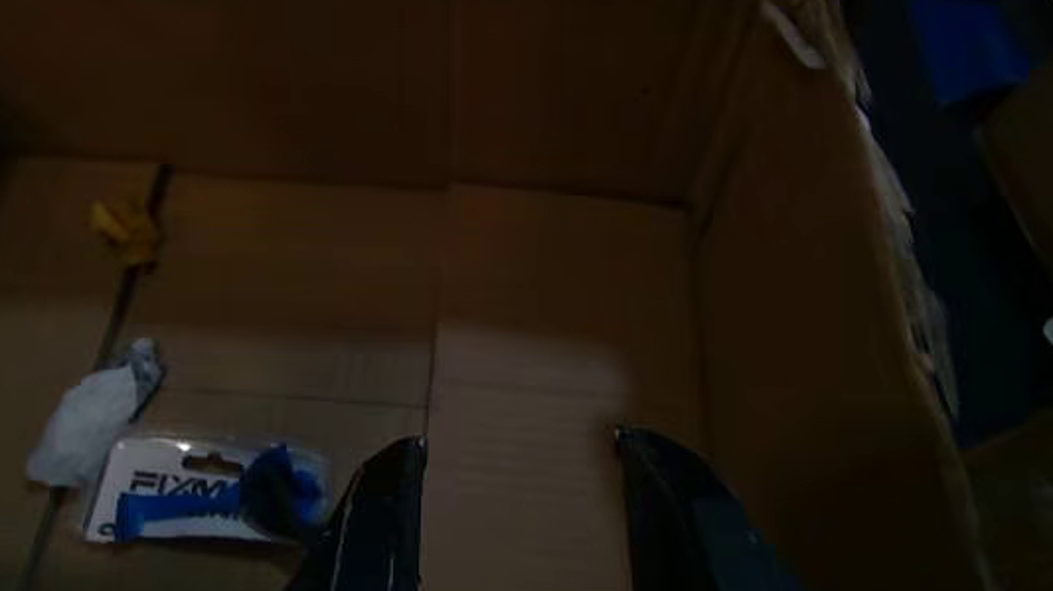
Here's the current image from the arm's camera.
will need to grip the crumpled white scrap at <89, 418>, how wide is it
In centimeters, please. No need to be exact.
I'd put it at 3 centimeters.
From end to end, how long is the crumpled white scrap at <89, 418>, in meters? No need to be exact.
Around 0.08 meters long.
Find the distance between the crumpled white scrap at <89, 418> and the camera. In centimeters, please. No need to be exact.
36 centimeters or so.
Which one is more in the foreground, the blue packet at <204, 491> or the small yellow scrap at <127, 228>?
The blue packet.
